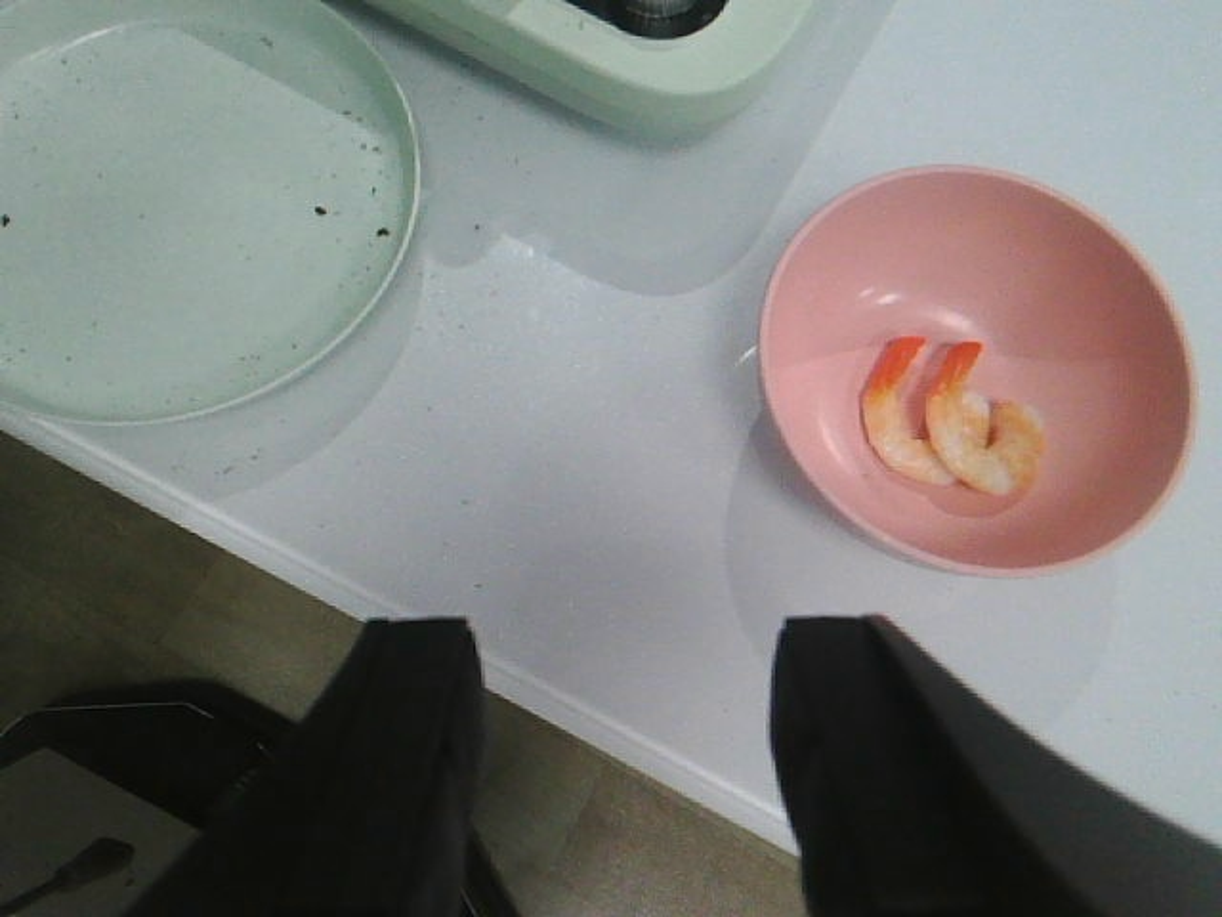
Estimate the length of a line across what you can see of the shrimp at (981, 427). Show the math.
Actual size ≈ 4.8 cm
Edge pixels: (937, 374), (1029, 485)
Size in pixels = √((1029 − 937)² + (485 − 374)²) = 144 px
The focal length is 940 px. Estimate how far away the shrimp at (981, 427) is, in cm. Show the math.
Distance = focal length × actual size / size in pixels = 940 × 4.8 / 144 = 31.3 cm
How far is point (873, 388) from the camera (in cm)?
33.6
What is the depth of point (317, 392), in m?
0.336
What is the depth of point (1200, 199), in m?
0.381
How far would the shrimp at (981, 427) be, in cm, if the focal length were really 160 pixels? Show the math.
Distance = focal length × actual size / size in pixels = 160 × 4.8 / 144 = 5.3 cm
